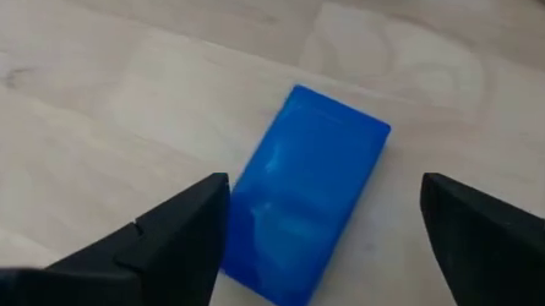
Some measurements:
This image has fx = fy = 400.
Query: I need the width of the flat blue block.
Result: 3.3 centimetres, roughly.
Query: What would a ruler say the flat blue block is, lengthwise?
Result: About 6.0 centimetres, I think.
Query: Camera distance of the flat blue block?
Result: Looks like 11.4 centimetres.
